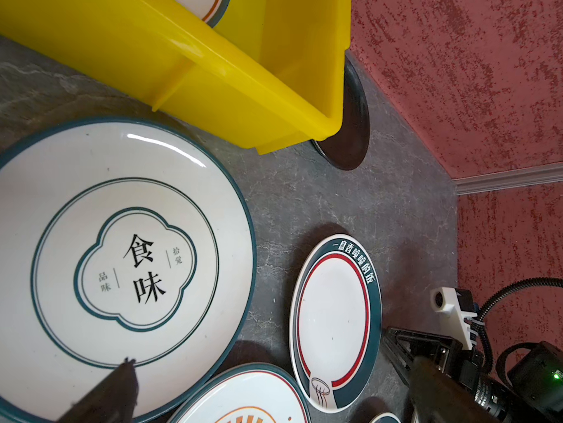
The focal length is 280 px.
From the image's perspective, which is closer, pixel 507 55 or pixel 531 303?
pixel 507 55

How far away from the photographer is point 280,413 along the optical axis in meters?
0.258

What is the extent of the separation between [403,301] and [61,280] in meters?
0.479

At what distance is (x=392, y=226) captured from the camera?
478 mm

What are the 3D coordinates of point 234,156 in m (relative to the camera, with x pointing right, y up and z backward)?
(-0.044, 0.048, -0.260)

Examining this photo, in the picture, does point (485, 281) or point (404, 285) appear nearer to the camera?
point (404, 285)

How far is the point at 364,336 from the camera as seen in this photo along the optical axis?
372mm

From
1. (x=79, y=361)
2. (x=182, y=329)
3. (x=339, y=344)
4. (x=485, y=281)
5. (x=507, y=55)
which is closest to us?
(x=79, y=361)

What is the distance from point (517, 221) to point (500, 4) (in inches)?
21.27

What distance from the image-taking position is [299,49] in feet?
0.802

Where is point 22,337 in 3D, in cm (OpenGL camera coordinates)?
(-13.5, -6.1, -14.1)

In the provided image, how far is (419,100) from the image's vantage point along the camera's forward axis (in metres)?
0.548

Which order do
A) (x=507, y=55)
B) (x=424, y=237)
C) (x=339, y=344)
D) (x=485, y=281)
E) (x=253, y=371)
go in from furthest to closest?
(x=485, y=281) → (x=424, y=237) → (x=507, y=55) → (x=339, y=344) → (x=253, y=371)

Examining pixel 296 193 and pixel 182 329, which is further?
pixel 296 193

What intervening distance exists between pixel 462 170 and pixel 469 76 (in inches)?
13.77

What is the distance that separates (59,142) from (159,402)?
0.526 ft

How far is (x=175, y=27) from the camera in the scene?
0.123 metres

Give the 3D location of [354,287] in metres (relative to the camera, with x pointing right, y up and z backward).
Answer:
(0.097, -0.094, -0.371)

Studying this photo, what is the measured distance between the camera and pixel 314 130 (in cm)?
19.6

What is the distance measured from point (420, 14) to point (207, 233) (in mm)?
408

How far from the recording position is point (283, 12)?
270mm

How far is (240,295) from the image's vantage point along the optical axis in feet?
0.760

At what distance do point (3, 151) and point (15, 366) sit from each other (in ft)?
0.350
